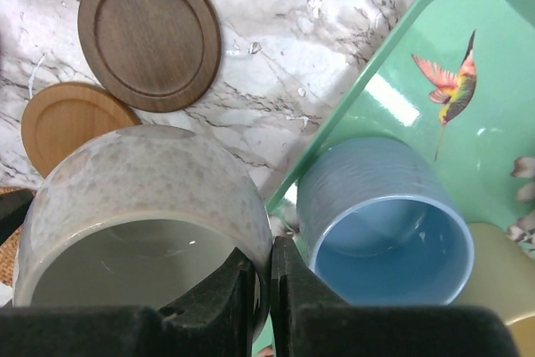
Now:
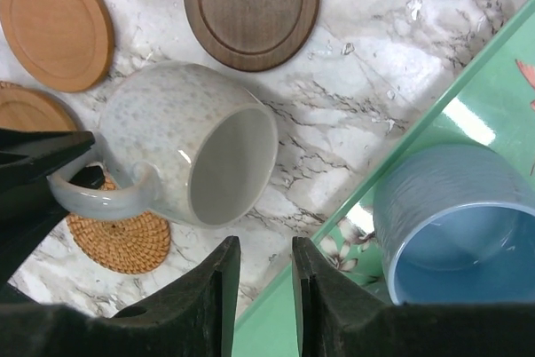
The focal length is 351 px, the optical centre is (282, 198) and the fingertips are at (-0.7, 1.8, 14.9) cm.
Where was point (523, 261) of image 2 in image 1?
[429, 245]
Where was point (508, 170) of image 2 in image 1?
[413, 160]
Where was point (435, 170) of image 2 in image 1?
[348, 165]
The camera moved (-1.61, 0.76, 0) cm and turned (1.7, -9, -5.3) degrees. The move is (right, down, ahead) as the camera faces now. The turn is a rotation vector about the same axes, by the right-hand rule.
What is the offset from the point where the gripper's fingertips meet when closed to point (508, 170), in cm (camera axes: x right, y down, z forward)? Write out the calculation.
In image 1: (413, 160)
Lens distortion: small, but the point shifts too little to triangulate reliably
Depth ≈ 20.1 cm
Right of the camera ≈ 13.2 cm
Down from the camera ≈ -1.7 cm
Offset = (right, down, depth) − fingertips = (13.2, -1.7, 20.1) − (-0.7, 1.8, 14.9) = (13.9, -3.5, 5.2) cm
Between the fingers? no
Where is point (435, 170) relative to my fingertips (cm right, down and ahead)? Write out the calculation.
In image 1: (348, 165)
Lens distortion: small
Without the rotation = (348, 165) rotated by (-1.7, 9, 5.3) degrees = (409, 183)
Shift in x = 409 − 435 = -26 px
Pixels from centre = 409 − 282 = 127 px
Depth = (focal length × move right − pixels from centre × move ahead) ÷ shift = (351 × (-1.61) − 127 × 0) ÷ (-26) = (-565.11 − 0) ÷ (-26) = -565.11 ÷ (-26) = 21.7 cm
Right of the camera = (x − centre x) × depth ÷ focal length = (435 − 282) × 21.7 ÷ 351 = 9.5 cm
Down from the camera = (y − centre y) × depth ÷ focal length = (170 − 198) × 21.7 ÷ 351 = -1.7 cm
Offset = (right, down, depth) − fingertips = (9.5, -1.7, 21.7) − (-0.7, 1.8, 14.9) = (10.2, -3.5, 6.8) cm
Between the fingers? no
